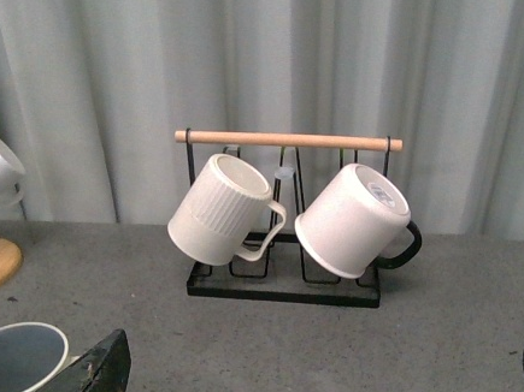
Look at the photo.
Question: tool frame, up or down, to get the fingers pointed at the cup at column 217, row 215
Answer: Move down.

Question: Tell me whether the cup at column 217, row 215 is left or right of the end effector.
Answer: I'm going with left.

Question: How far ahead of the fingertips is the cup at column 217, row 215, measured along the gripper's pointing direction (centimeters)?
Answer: 35.8 centimeters forward.

